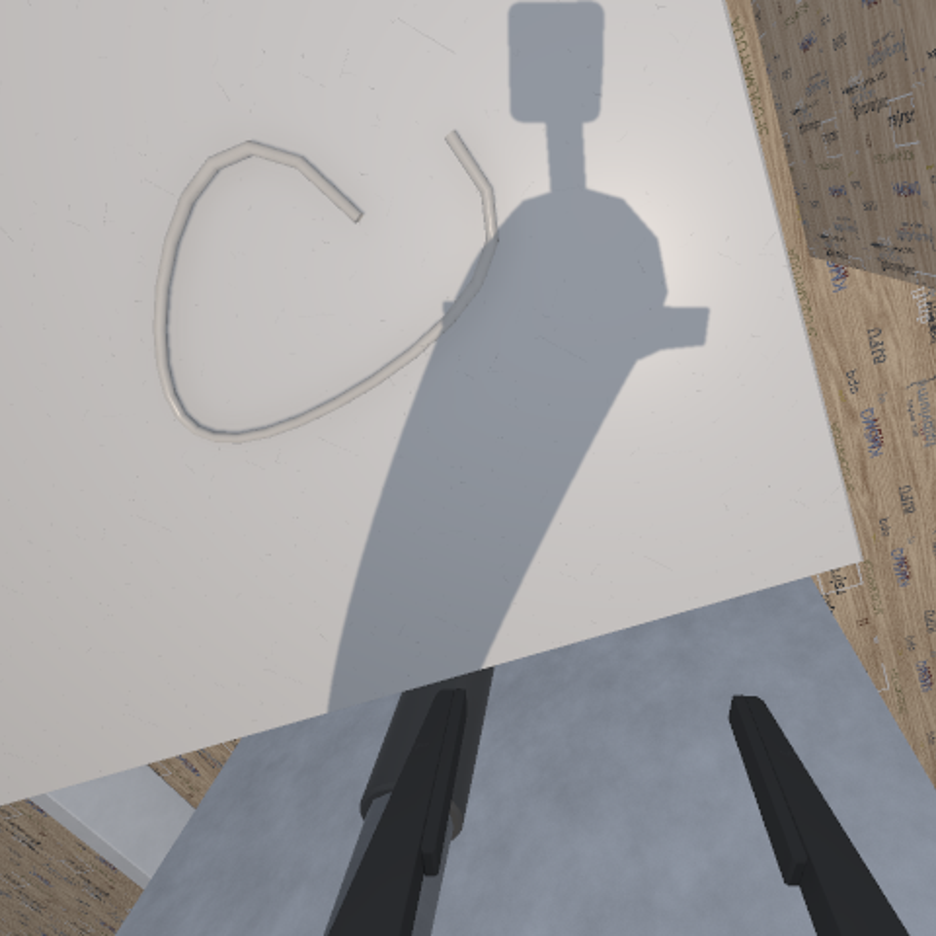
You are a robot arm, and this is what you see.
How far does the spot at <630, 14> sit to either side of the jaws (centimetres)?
To be in line with the spot at <630, 14>, the fingertips should slide 2.1 centimetres to the right.
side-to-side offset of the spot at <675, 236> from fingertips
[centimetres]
The TCP must translate sideways to align with the spot at <675, 236>, by 4.9 centimetres to the right.
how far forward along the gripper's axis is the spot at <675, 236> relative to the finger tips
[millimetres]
The fingertips would come level with the spot at <675, 236> after a forward move of 211 millimetres.
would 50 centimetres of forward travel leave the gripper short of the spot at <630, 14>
nope
